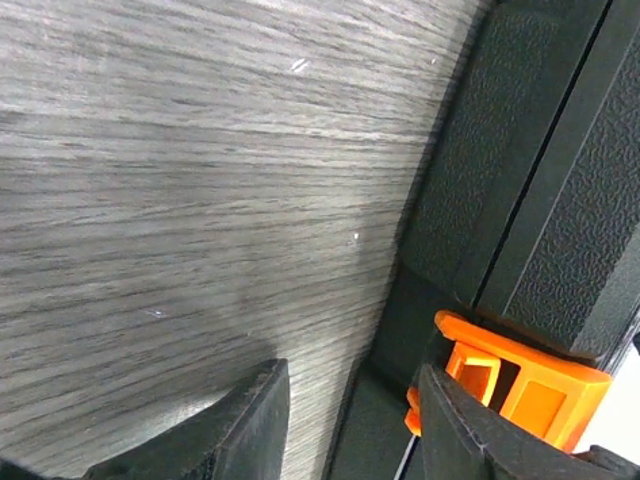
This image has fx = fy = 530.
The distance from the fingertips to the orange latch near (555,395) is five centimetres.
